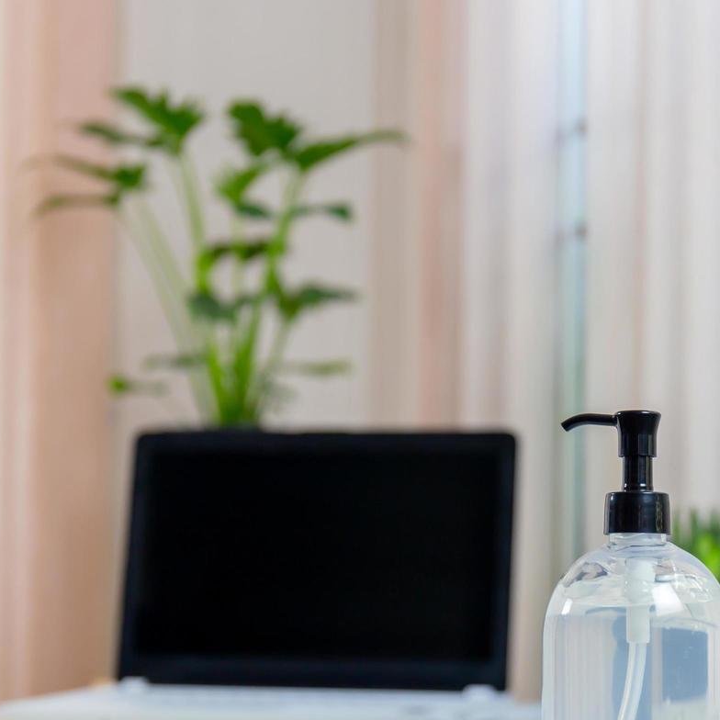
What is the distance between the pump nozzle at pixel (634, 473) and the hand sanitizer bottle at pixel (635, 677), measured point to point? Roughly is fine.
Around 101 millimeters, point to point.
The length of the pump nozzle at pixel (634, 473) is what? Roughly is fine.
Roughly 61 millimeters at its longest.
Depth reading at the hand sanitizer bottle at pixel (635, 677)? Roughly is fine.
I'd say 1030 millimeters.
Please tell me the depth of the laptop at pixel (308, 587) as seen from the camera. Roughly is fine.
About 1777 millimeters.
